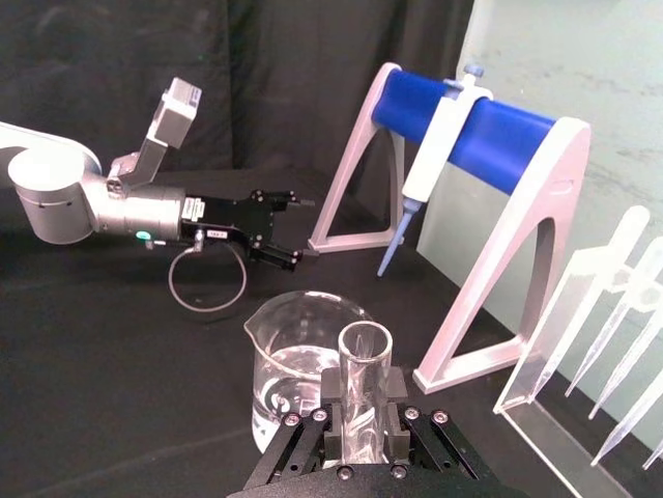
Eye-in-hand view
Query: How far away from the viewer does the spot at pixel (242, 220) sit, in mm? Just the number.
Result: 443
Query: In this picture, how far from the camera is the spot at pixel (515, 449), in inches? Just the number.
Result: 14.8
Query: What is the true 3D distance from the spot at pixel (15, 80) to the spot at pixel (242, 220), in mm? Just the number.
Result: 515
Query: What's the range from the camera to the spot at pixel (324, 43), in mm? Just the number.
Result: 799
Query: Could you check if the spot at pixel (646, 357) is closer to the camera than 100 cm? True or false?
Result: true
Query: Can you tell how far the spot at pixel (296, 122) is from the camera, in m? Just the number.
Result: 0.876
